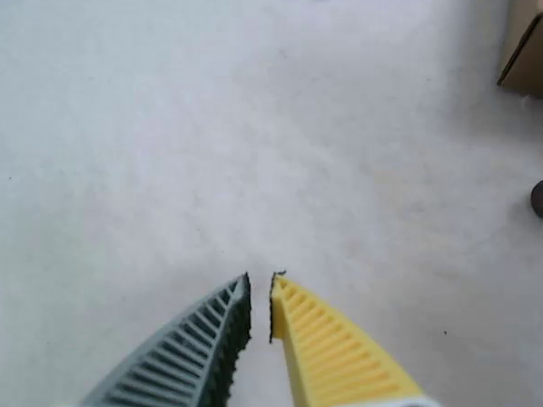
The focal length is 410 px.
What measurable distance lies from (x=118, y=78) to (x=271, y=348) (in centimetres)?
17.7

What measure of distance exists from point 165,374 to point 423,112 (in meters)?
0.17

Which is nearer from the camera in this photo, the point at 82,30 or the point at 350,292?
the point at 350,292

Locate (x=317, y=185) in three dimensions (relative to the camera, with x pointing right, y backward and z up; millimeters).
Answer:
(21, -191, 8)

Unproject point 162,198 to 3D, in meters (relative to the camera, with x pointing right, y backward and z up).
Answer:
(-0.053, -0.202, 0.002)

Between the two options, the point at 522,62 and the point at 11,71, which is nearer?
the point at 522,62

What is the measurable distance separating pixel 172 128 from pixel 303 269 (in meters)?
0.10

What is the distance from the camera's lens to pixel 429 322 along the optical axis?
16.0 centimetres

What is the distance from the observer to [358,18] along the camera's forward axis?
0.23 meters

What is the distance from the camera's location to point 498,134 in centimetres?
18.6

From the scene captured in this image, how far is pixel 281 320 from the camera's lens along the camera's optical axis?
119 mm

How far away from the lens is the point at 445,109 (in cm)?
19.6

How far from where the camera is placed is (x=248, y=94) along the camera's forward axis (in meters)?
0.22

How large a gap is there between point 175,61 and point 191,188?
86mm

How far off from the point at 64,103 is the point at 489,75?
231 millimetres

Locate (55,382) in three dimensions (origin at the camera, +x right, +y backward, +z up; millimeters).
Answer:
(-90, -173, -75)

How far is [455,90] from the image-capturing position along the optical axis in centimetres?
20.0

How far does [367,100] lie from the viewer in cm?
20.5

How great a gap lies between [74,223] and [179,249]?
5.9cm

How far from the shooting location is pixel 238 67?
22.9cm

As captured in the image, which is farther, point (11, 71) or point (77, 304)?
point (11, 71)
